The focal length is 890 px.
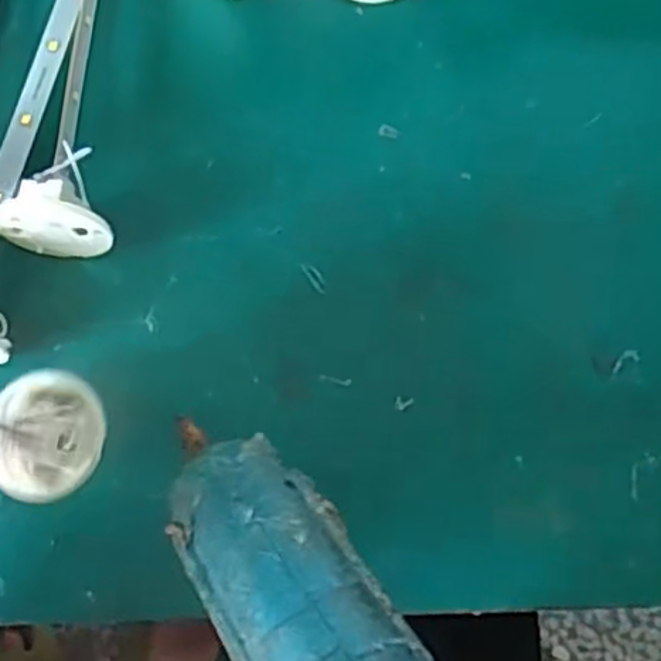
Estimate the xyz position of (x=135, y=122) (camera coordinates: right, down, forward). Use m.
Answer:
(-0.074, -0.079, 0.333)

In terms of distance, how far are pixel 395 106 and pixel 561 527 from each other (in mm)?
166

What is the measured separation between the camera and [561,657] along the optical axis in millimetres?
999

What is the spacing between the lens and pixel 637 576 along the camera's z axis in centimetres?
29.6

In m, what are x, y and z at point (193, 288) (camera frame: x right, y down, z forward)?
(-0.049, -0.015, 0.316)

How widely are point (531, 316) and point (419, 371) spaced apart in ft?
0.149

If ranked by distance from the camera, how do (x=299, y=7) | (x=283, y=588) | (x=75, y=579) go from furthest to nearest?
(x=299, y=7) > (x=75, y=579) > (x=283, y=588)

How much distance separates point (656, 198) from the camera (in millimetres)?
339

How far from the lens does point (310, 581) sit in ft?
0.700

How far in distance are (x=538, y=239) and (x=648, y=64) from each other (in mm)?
94

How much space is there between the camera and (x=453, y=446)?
0.310 metres

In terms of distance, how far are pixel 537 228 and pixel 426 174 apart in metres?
0.045

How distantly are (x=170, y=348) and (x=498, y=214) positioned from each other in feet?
0.425

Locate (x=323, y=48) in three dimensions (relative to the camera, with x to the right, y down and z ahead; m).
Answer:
(-0.003, -0.112, 0.350)

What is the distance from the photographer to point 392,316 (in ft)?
1.043

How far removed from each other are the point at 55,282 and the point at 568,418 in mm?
185

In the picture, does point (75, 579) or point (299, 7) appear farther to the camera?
point (299, 7)

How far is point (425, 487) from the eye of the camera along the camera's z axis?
305 millimetres

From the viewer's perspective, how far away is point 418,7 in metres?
0.355

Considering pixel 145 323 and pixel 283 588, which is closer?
pixel 283 588

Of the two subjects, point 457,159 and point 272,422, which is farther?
point 457,159

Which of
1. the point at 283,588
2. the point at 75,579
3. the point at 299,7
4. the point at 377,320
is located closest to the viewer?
the point at 283,588

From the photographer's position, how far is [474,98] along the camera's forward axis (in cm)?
34.6
